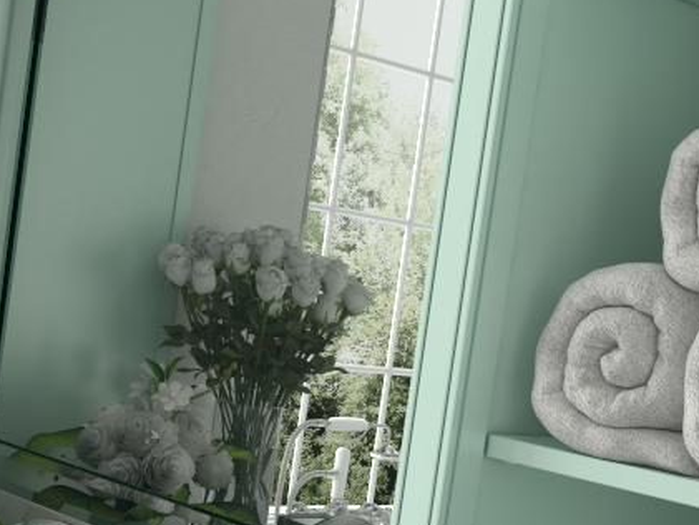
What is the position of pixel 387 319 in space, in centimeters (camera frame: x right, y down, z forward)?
(5, 7, 184)

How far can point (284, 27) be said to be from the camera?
2.04 meters

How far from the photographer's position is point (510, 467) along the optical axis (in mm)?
1235

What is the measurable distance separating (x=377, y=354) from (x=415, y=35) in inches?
15.8

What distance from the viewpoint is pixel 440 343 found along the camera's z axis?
119 cm

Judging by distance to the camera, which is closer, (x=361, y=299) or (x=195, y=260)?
(x=361, y=299)

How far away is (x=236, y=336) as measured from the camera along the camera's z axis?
6.72ft

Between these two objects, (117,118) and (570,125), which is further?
(117,118)

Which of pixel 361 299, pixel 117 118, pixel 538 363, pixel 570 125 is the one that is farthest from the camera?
pixel 117 118

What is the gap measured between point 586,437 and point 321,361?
82 centimetres

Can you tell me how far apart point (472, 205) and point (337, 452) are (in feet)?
2.50

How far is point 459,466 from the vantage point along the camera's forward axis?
118cm

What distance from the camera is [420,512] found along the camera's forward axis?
46.9 inches

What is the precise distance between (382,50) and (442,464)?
844 millimetres

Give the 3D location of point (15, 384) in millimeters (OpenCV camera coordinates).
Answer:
(-560, 205, 2440)

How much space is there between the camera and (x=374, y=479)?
1.83 metres

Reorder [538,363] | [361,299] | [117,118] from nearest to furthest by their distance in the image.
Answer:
[538,363] < [361,299] < [117,118]

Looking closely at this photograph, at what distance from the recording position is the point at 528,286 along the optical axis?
123 centimetres

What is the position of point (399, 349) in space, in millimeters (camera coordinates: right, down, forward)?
(61, 109, 1826)

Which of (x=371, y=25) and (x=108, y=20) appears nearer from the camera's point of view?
(x=371, y=25)

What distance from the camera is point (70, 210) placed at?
2376mm

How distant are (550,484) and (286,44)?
0.94 meters

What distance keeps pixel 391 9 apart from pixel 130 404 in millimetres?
727
